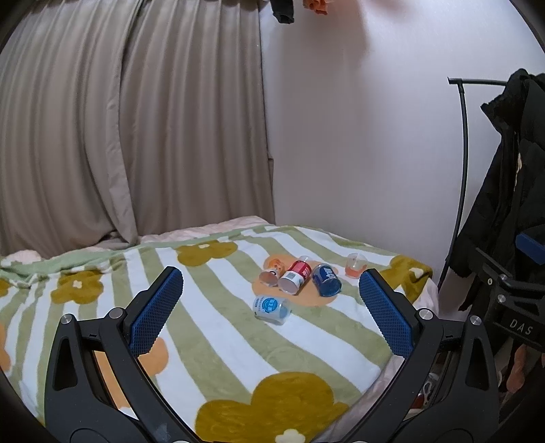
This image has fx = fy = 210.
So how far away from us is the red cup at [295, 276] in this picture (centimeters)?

55.3 cm

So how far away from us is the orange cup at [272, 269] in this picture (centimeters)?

60.9 cm

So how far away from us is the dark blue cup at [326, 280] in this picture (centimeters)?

51.3 cm

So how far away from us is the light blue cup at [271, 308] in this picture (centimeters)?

43.3 cm

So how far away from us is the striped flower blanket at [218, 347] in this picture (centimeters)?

35.5 cm

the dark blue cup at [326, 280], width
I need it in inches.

2.5 in

